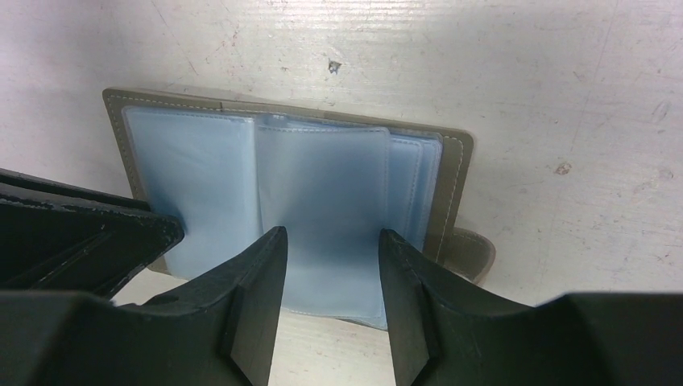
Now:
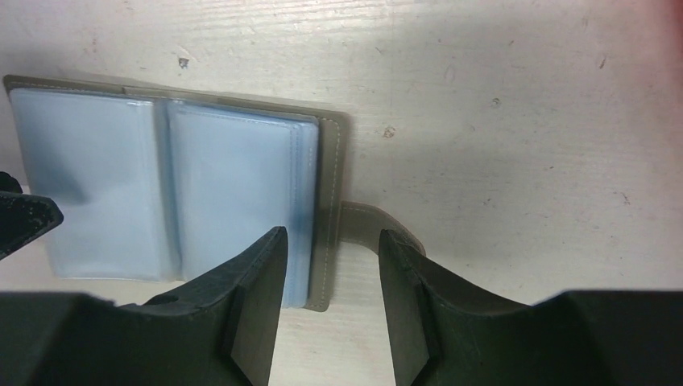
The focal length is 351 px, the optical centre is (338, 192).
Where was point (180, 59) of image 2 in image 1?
[331, 63]
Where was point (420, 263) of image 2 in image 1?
on the gripper
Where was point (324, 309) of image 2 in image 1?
hidden
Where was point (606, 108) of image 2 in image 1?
out of view
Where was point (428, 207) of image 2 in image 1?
[588, 254]
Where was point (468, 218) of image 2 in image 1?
[633, 272]
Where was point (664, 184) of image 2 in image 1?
out of view
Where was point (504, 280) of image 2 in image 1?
hidden
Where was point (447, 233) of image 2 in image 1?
[602, 285]
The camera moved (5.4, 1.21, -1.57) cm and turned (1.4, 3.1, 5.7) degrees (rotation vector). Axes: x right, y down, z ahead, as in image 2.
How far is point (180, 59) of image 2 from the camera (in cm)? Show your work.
Same point in image 1: (331, 63)
Lens distortion: small
With the camera's turn undone = (331, 63) rotated by (-1.4, -3.1, -5.7) degrees = (300, 74)
Shift in x = 300 - 180 = 120 px
Pixels from centre = 300 - 338 = -38 px
Depth = (focal length × move right - pixels from centre × move ahead) / shift = (351 × 5.4 - (-38) × (-1.57)) / 120 = (1895.4 - 59.66) / 120 = 1835.74 / 120 = 15.3 cm
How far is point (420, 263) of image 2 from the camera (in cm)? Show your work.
Same point in image 1: it moves with the camera, so can't triangulate
Estimated depth ≈ 10.0 cm
